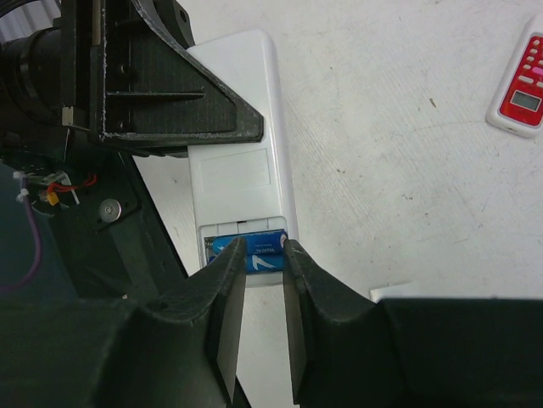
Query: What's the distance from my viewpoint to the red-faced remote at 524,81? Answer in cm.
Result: roughly 35.2 cm
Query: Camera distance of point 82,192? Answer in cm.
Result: roughly 42.0 cm
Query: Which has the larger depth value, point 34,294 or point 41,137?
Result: point 34,294
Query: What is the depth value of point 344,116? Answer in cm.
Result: roughly 39.2 cm
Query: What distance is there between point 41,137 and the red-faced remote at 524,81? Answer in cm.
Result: roughly 48.6 cm
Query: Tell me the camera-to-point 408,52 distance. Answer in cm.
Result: roughly 38.9 cm
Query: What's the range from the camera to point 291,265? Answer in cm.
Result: roughly 10.9 cm
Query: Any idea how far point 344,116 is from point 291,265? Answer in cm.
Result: roughly 31.8 cm
